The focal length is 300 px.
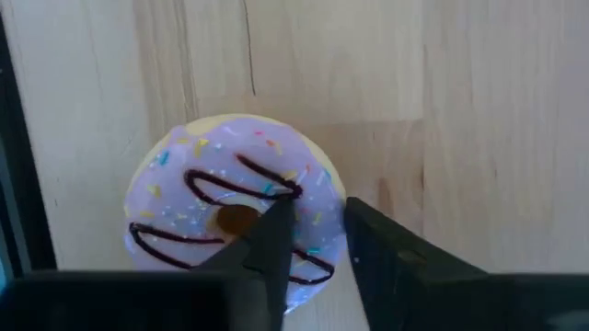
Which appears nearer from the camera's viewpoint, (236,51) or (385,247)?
(385,247)

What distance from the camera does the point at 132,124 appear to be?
0.123 metres

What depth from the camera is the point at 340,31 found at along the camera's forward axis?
0.107 m

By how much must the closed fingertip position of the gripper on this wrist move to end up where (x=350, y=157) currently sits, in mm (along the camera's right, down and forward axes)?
(11, -22, 4)

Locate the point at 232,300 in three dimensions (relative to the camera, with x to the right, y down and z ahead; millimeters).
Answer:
(-7, 16, 36)

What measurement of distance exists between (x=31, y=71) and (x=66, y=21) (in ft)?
0.088

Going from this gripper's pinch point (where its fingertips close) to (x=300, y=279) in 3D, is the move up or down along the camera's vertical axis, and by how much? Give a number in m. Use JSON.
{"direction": "down", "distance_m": 0.021}

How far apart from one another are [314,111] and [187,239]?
64mm

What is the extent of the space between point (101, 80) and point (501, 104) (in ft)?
0.501

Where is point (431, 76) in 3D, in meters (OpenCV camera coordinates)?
(0.048, -0.032, 0.105)

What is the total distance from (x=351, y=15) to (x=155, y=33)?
0.075 m

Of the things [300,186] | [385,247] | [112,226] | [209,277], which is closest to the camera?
[209,277]

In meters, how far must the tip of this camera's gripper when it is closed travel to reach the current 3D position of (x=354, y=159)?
0.025

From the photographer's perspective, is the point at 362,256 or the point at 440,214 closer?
the point at 362,256

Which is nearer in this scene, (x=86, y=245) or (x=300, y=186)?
(x=300, y=186)

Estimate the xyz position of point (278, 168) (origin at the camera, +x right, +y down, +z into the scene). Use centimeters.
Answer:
(-0.5, 0.1, 9.5)

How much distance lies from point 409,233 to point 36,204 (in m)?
0.157

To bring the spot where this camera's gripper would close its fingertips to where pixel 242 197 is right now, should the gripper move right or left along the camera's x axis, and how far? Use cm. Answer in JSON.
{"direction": "left", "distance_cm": 2.7}

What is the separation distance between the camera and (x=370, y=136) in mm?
111

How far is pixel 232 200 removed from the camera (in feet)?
0.323

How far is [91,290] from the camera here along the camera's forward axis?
0.035 meters

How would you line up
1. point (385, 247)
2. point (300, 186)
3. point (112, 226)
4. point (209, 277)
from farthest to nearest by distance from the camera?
1. point (112, 226)
2. point (300, 186)
3. point (385, 247)
4. point (209, 277)

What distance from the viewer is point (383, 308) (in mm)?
76

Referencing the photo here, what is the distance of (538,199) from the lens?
10.6 cm

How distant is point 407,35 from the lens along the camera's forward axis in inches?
4.10

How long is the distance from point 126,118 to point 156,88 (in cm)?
1.8

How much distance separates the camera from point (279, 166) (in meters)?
0.095
